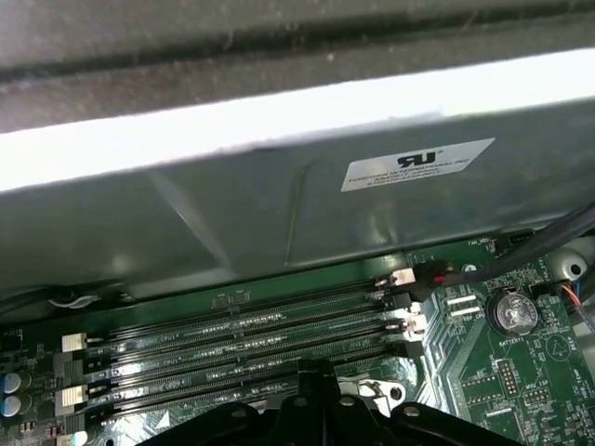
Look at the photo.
the spot at pixel (357,165) compared to the spot at pixel (430,216), nearer: The spot at pixel (357,165).
the spot at pixel (210,278) range from camera: 169 mm.
estimated 3D distance, the spot at pixel (135,75) to the spot at pixel (373,352): 161 mm.
the spot at pixel (430,216) / the spot at pixel (357,165) distance: 70 mm.
